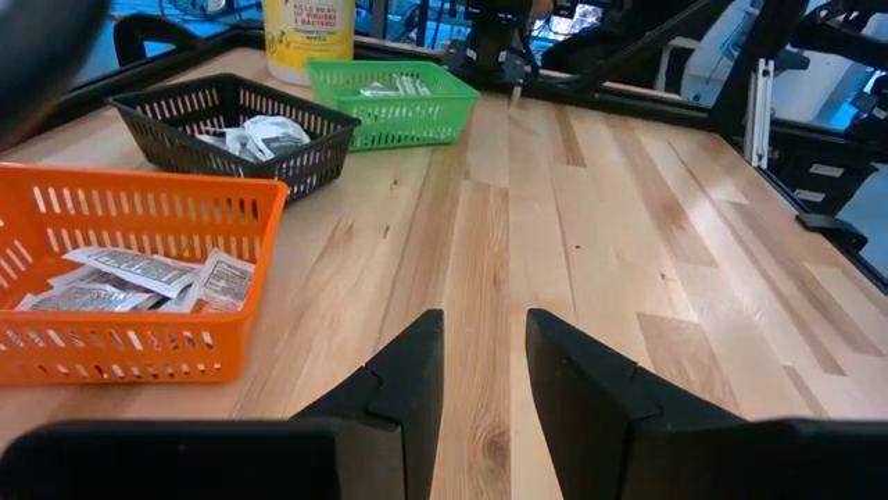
Straight-line distance, gripper fingertips to the black bin located at <174, 111> (mm)? Use a full sentence.

The separation between the fingertips and the black bin located at <174, 111> measures 387 millimeters.

Which way, and how far, should the hand shift sideways to be centered on the orange bin located at <174, 215> (mm)? Use a full sentence.

The lateral move that lines the hand up with the orange bin located at <174, 215> is 172 millimeters to the left.

Which direction, left or right, aligns the end effector with the white printed packet located at <78, 297>? Use a full sentence.

To line up with the white printed packet located at <78, 297>, the gripper must shift left.

The white printed packet located at <78, 297>: how far in front of the fingers, along the direction the hand points (mm)? Use a full sentence.

Looking down the gripper's axis, the fingertips are behind the white printed packet located at <78, 297> by 107 millimeters.

Tell me how far into the scene the orange bin located at <174, 215> sits, measured from the camera. (Unit: mm) Use a full sentence.

The camera is separated from the orange bin located at <174, 215> by 264 millimeters.

